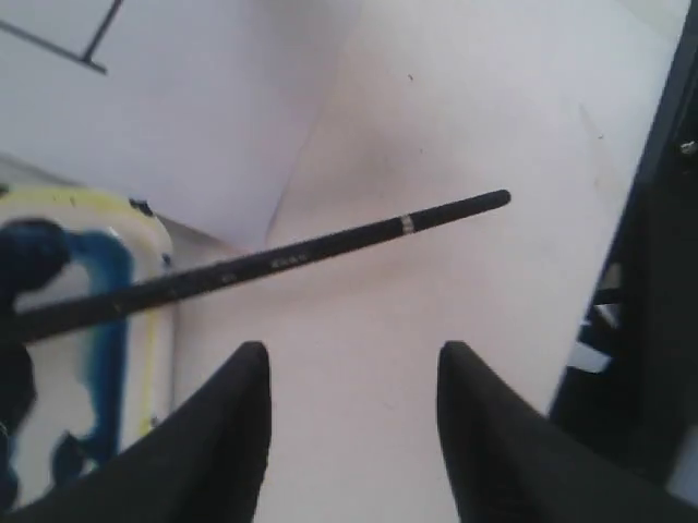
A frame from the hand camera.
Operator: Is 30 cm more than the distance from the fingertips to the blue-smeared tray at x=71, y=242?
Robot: yep
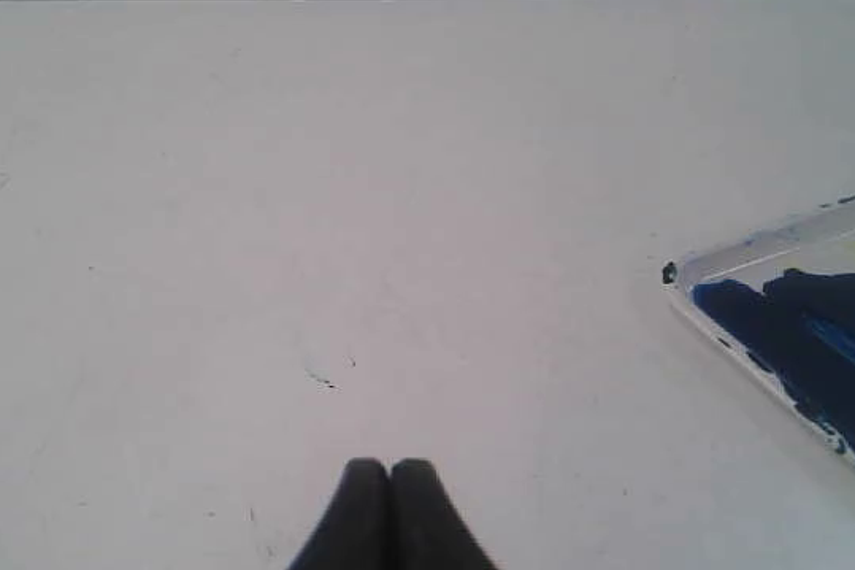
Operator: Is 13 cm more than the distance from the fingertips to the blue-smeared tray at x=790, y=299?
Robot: nope
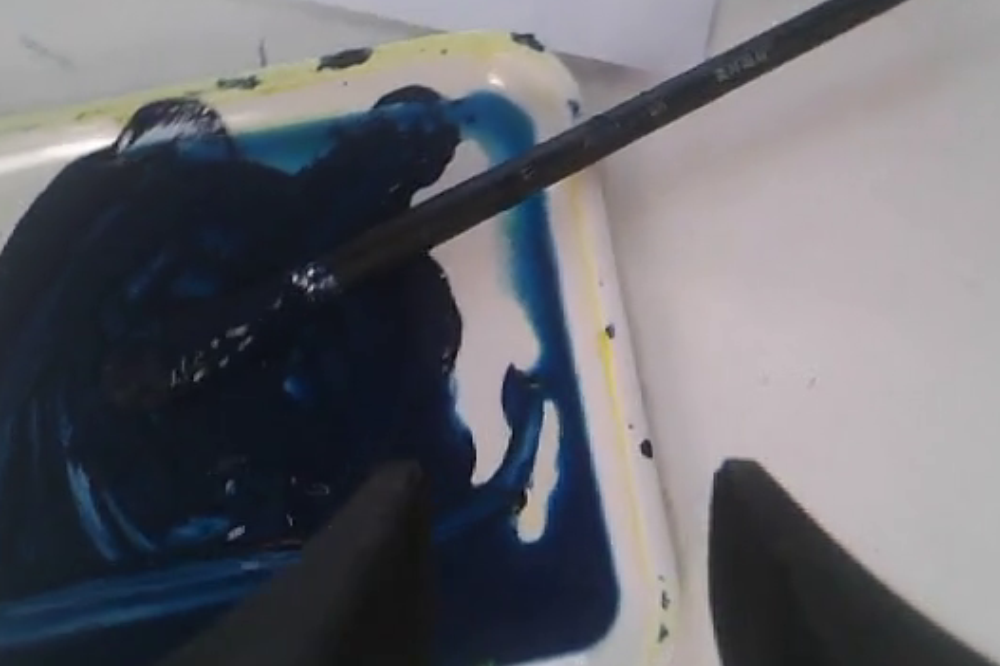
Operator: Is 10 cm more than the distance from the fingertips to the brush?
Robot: nope
